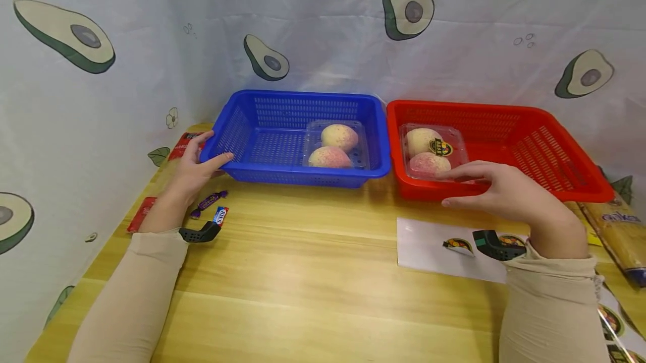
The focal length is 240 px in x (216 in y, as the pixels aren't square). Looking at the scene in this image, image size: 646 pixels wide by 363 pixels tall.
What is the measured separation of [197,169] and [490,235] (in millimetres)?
459

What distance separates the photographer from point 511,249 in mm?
304

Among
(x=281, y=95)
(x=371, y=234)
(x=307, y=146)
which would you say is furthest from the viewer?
(x=281, y=95)

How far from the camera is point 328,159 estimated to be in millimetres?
460

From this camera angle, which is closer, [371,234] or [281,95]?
[371,234]

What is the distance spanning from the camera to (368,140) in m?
0.50

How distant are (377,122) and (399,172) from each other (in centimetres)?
14.9

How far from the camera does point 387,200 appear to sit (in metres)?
0.49

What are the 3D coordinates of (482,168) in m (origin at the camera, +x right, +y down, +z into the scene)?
(0.236, -0.020, 0.329)

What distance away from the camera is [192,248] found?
0.43 meters

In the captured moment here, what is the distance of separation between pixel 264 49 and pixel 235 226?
0.40m

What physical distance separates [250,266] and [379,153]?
32.6 centimetres

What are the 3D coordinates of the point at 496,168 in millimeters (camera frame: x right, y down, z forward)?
(248, -20, 319)

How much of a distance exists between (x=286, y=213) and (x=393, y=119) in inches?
12.19

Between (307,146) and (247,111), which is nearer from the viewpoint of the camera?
(307,146)

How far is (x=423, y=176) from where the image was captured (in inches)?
17.68

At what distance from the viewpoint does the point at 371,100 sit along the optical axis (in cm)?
53.8

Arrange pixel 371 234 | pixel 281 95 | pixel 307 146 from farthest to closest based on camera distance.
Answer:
pixel 281 95
pixel 307 146
pixel 371 234

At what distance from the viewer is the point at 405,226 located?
1.478 ft

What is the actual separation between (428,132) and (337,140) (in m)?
0.19

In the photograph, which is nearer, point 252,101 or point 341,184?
point 341,184

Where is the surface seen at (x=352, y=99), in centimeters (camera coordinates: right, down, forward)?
(9.3, -21.5, 55.6)

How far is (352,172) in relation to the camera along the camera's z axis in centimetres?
41.8
